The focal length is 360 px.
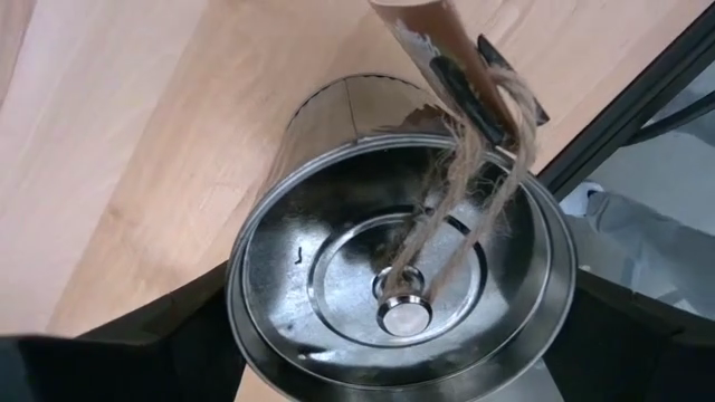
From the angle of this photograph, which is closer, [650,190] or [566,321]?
[566,321]

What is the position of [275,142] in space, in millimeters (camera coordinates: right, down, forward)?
(-36, -26, 153)

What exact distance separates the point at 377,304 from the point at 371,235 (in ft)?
0.06

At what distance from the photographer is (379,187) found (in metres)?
0.07

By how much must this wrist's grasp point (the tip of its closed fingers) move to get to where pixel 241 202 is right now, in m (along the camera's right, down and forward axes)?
(-0.064, -0.020, 0.055)

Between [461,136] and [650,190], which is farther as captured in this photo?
[650,190]

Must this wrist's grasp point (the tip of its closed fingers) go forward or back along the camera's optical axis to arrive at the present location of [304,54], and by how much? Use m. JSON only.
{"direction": "forward", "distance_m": 0.027}

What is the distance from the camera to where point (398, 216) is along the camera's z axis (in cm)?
7.8

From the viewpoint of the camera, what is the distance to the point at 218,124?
5.80 inches

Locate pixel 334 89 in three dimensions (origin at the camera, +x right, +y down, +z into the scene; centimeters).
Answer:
(-0.9, -4.1, 12.8)

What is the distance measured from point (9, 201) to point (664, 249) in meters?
1.00

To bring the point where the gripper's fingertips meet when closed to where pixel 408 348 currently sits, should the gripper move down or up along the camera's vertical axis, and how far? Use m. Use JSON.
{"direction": "down", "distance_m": 0.018}

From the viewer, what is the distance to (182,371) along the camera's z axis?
0.06 metres

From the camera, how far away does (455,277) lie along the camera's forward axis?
85 millimetres

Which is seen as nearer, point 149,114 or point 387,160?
point 387,160

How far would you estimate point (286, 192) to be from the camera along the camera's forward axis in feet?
0.24

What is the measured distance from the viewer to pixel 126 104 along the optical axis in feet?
0.46

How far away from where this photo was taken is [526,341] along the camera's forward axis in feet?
0.29

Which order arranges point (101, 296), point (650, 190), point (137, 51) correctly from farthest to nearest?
point (650, 190) > point (101, 296) > point (137, 51)

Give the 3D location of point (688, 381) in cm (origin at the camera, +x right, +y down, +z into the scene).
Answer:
(5.1, 2.7, 5.5)

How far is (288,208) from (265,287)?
21 mm

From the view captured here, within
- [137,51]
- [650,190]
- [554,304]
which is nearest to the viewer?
[554,304]

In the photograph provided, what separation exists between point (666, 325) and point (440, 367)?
53 millimetres

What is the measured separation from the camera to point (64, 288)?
18.1 centimetres

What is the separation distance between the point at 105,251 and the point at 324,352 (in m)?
0.14

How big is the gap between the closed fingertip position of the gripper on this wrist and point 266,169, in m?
0.08

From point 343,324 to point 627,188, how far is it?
3.946ft
